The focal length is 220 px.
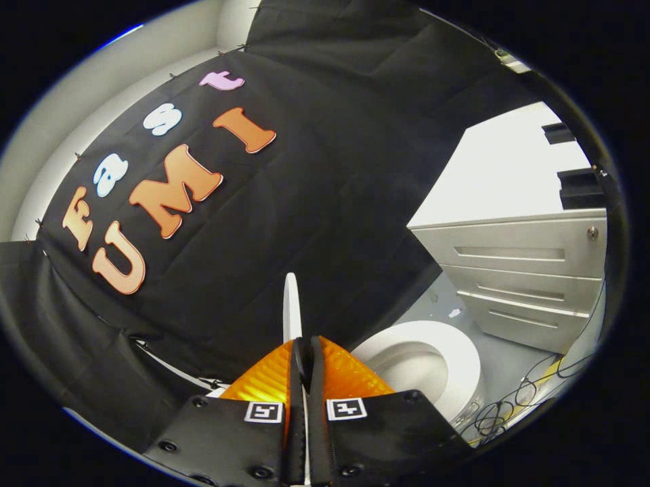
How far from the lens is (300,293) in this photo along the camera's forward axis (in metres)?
1.050

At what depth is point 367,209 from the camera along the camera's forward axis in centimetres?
115.5

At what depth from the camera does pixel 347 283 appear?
1.144 metres

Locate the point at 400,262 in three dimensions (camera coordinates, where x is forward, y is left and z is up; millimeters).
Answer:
(1264, -459, -131)

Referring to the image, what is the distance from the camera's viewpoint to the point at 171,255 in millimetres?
791

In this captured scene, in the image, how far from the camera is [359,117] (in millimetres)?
1115

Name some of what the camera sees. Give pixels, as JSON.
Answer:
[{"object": "white toilet bowl", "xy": [430, 364]}, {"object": "grey floor", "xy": [508, 355]}, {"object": "pale drawer cabinet", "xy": [525, 271]}]

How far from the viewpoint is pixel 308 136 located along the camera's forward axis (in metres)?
1.023

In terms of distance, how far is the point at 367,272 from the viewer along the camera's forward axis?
1.185 metres

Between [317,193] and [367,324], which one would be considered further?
[367,324]

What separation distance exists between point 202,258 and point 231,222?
0.230 meters

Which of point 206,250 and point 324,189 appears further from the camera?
point 324,189

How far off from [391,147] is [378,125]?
0.189m

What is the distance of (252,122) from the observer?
3.002 ft

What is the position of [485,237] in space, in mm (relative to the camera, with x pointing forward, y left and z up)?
(272, -253, 13)

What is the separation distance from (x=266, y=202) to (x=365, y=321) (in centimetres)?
96.0

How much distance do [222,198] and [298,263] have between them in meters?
0.497
